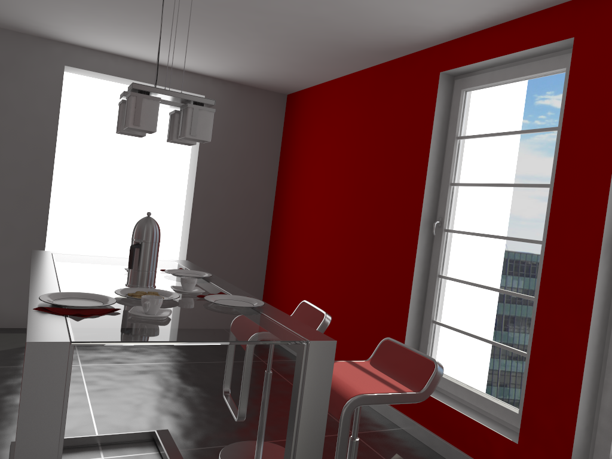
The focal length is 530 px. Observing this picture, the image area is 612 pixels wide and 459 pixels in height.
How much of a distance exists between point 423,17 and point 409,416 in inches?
99.7

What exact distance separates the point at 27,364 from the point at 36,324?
170 mm

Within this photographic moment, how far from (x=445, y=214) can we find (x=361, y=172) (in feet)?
3.20

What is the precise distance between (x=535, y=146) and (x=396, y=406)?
193 cm

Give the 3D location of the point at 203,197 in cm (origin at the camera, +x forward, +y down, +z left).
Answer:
(546, -33, 105)

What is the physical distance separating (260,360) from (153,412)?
1510 millimetres

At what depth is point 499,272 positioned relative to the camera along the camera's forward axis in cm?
312

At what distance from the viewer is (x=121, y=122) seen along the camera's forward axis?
2012mm

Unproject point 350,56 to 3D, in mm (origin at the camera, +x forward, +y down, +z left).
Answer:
(4120, -1345, -346)

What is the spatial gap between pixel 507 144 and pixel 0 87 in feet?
13.6

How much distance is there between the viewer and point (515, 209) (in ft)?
10.0

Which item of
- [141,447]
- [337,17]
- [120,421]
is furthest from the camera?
[337,17]

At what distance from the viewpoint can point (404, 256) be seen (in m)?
3.71

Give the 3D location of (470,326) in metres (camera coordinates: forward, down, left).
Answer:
(3.28, 0.60, -1.02)

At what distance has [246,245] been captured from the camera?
5715 mm

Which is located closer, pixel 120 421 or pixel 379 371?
pixel 379 371

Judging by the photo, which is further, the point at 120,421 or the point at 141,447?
the point at 120,421

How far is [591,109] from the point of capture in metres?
2.55

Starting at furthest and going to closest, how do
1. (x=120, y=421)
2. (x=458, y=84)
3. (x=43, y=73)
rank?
(x=43, y=73), (x=458, y=84), (x=120, y=421)

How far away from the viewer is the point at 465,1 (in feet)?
9.45

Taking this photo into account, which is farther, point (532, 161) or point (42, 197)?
point (42, 197)

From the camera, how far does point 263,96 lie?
566 cm

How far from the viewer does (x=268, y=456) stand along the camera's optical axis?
2.88 metres
